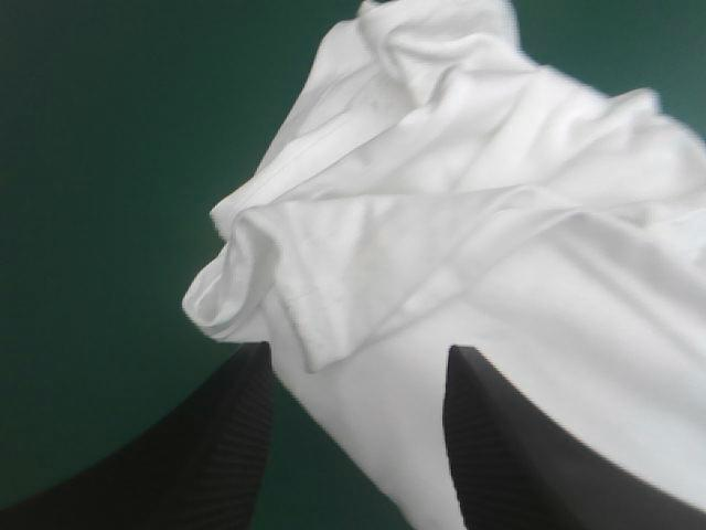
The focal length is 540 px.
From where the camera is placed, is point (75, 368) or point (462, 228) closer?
point (462, 228)

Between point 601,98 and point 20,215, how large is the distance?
1.029 ft

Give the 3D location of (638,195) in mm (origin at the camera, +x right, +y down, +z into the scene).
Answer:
(107, -16, 205)

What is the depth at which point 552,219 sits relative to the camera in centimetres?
21.0

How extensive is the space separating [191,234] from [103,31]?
0.456 feet

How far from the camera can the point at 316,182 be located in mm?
251

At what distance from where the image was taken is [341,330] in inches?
9.05

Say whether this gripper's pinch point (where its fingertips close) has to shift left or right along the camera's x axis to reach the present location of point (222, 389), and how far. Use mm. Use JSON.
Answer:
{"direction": "left", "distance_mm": 24}

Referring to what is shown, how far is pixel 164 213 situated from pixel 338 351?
0.408ft

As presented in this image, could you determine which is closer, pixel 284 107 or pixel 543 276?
pixel 543 276

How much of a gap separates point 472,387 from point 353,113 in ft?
0.585

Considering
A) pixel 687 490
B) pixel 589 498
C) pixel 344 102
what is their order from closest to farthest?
pixel 589 498
pixel 687 490
pixel 344 102

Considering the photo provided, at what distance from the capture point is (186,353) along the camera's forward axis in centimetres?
26.9

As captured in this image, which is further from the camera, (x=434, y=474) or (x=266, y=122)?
(x=266, y=122)

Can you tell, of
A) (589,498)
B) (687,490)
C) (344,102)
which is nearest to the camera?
(589,498)

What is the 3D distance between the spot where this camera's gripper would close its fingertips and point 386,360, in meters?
0.111

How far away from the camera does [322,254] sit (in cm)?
23.5

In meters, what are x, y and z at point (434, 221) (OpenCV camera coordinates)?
(0.034, -0.007, 0.225)

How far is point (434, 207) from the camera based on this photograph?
22.7 centimetres

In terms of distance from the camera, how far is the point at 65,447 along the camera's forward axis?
0.287m

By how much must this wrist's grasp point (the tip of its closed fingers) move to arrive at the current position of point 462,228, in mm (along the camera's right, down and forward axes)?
(44, -37, 100)

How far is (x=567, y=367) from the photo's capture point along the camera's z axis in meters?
0.209

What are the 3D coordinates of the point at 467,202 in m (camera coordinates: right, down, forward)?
(0.047, -0.015, 0.222)

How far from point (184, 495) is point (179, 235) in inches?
8.95

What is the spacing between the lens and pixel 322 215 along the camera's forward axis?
0.237 metres

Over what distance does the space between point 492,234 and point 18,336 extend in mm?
267

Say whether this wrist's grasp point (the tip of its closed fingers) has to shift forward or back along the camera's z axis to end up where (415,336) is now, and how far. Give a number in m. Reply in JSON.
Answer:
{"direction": "forward", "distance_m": 0.106}
